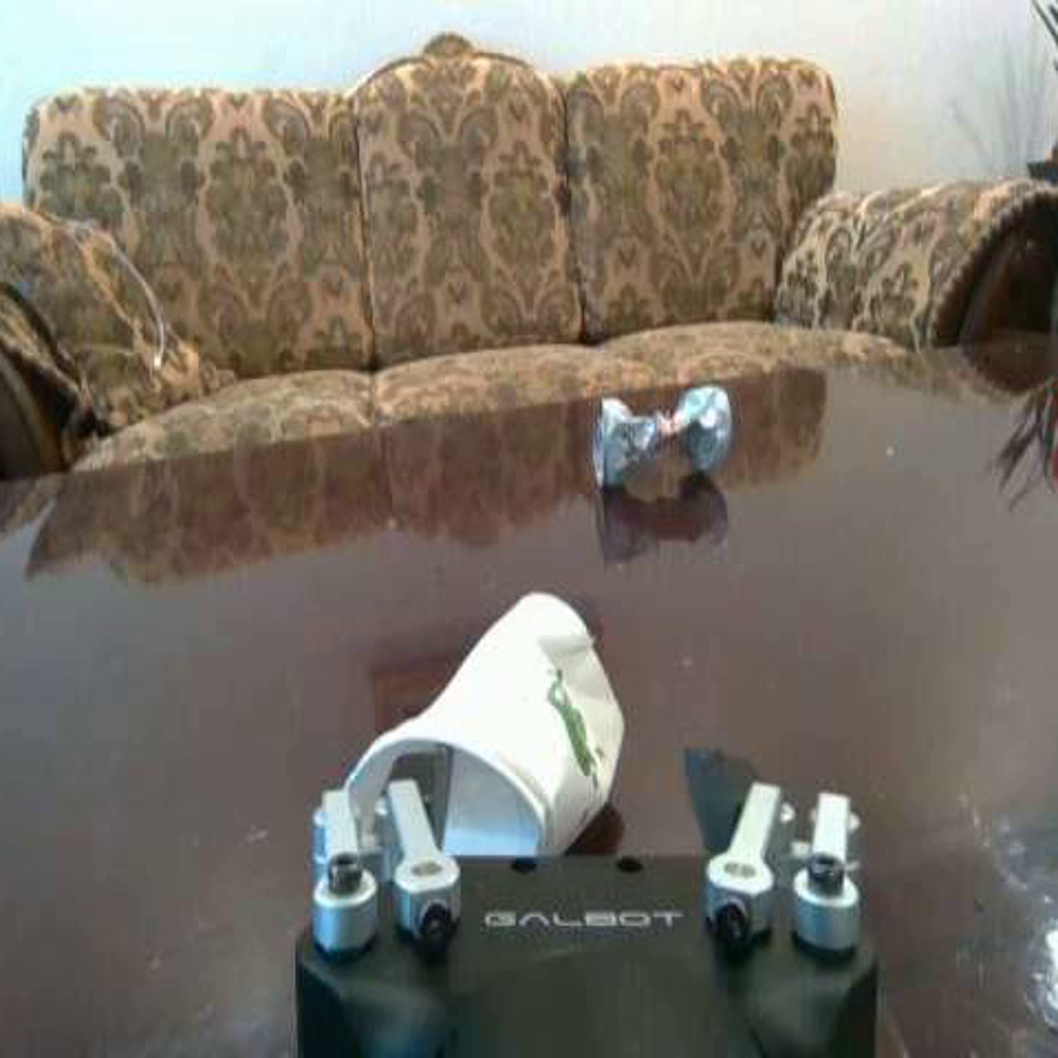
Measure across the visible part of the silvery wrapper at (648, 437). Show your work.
Real size ~ 11.1 cm
Endpoints: (593, 445), (730, 426)
Size in the image = sqrt((730 - 593)**2 + (445 - 426)**2) = 138 px
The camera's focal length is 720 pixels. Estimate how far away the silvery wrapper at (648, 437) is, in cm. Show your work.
Distance = focal length * real size / size in the image = 720 * 11.1 / 138 = 57.9 cm
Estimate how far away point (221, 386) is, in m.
1.539
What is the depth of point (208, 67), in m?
1.845
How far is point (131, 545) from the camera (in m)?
0.538
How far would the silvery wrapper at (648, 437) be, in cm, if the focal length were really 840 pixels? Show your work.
Distance = focal length * real size / size in the image = 840 * 11.1 / 138 = 67.6 cm
